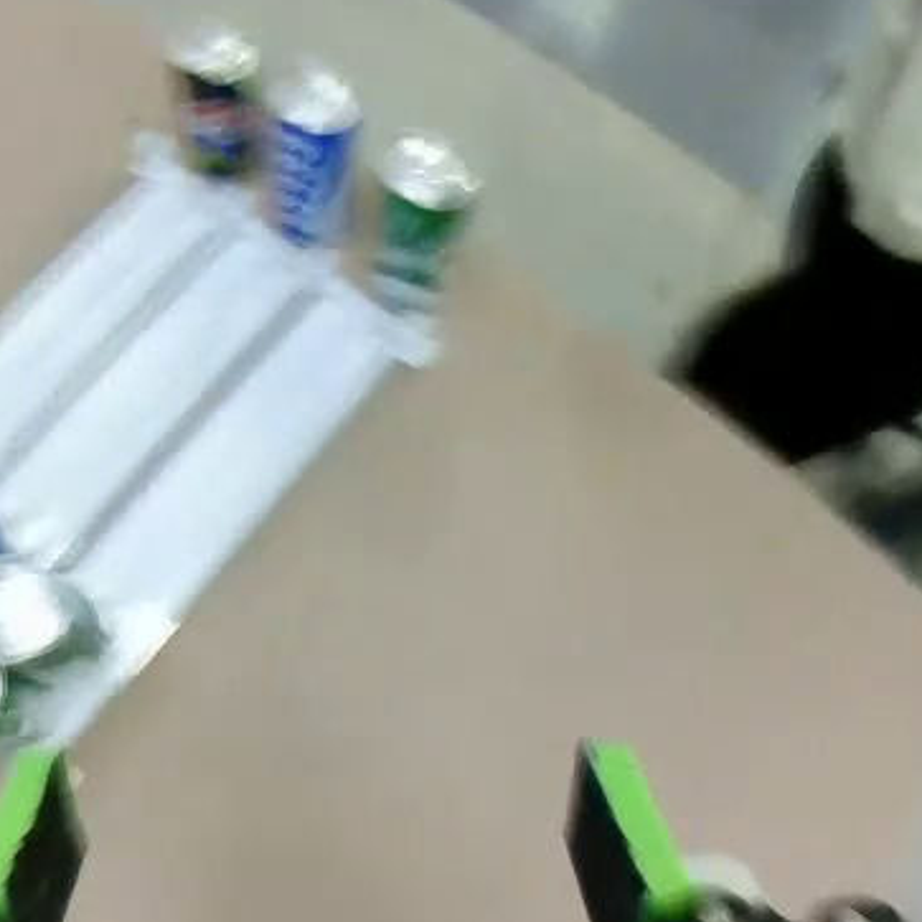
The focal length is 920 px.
Prompt: So how far away from us is the green can near (x=430, y=186) in this picture? Give it in centimetres. Leave out the unit.
Response: 49.4

Prompt: Determine whether the green can near (x=430, y=186) is narrower than 10 centimeters. (Y/N)
Response: Y

Prompt: Compute the depth of the white plastic three-lane can rack in camera coordinates. Give it in centimetres. Leave out the unit.
Response: 57.7

